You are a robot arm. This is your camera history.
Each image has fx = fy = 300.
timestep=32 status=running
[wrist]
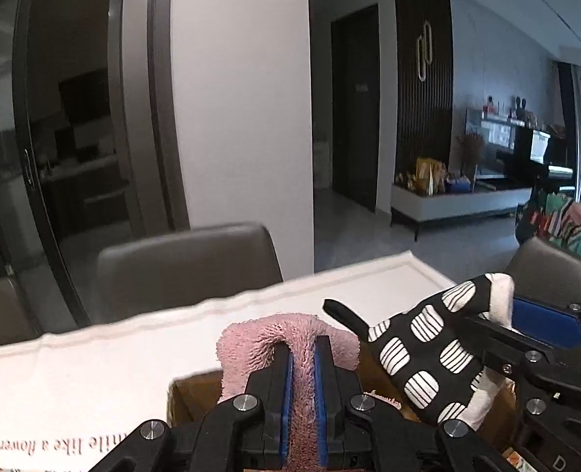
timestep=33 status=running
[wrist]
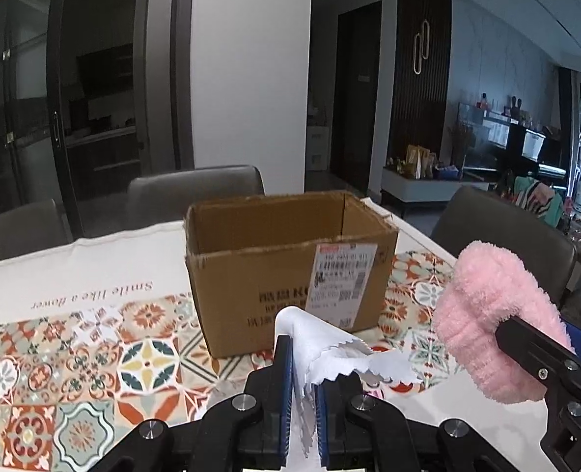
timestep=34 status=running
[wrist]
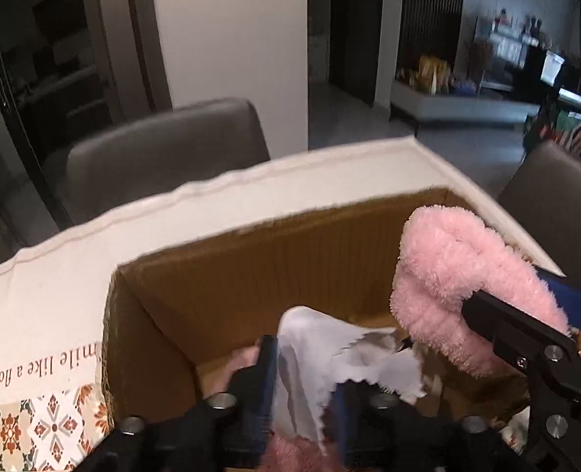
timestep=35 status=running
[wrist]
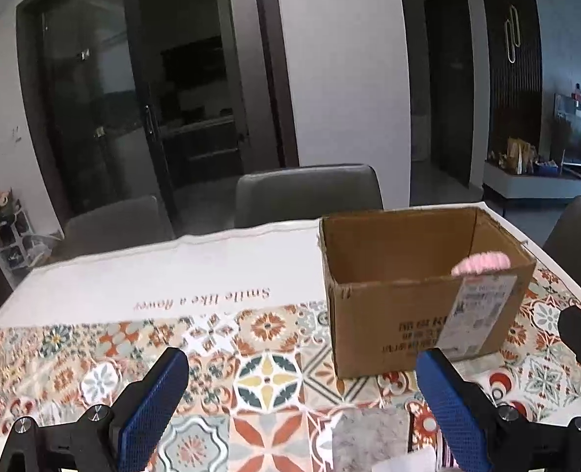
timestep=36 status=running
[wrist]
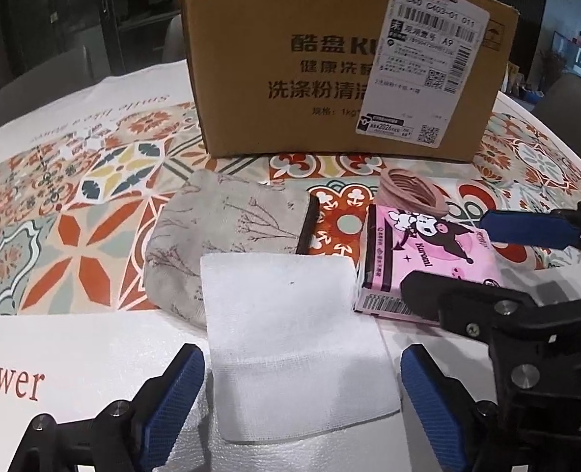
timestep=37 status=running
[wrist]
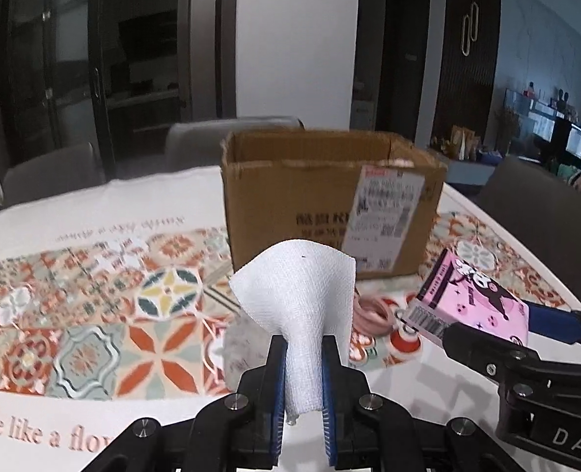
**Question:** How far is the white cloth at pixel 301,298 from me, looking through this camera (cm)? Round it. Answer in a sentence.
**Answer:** The distance from the camera to the white cloth at pixel 301,298 comes out to 13cm.

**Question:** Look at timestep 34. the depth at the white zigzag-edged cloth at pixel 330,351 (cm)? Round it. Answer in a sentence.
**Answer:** The image puts the white zigzag-edged cloth at pixel 330,351 at a depth of 10cm.

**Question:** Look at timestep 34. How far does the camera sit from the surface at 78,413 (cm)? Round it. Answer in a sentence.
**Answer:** The camera sees the surface at 78,413 at a depth of 21cm.

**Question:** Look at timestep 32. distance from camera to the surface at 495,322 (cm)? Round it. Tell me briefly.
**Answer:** The surface at 495,322 appears at a camera distance of 11cm.

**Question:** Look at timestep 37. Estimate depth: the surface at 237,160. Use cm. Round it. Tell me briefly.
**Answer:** The camera is separated from the surface at 237,160 by 40cm.

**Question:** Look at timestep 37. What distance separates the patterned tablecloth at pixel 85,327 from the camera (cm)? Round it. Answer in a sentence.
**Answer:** The distance from the camera to the patterned tablecloth at pixel 85,327 is 28cm.

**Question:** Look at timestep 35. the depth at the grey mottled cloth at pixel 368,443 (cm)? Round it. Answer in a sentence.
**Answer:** As far as I can tell, the grey mottled cloth at pixel 368,443 is 24cm from the camera.

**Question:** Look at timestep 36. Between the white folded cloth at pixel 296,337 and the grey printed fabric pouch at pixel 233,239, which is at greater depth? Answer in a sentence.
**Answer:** Ranking the white folded cloth at pixel 296,337 and the grey printed fabric pouch at pixel 233,239 by depth, the farther comes out as the grey printed fabric pouch.

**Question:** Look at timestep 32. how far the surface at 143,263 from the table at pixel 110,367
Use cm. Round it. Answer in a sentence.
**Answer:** The direct distance between the surface at 143,263 and the table at pixel 110,367 works out to 21cm.

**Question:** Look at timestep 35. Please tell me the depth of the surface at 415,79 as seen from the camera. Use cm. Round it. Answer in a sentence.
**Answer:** The image puts the surface at 415,79 at a depth of 313cm.

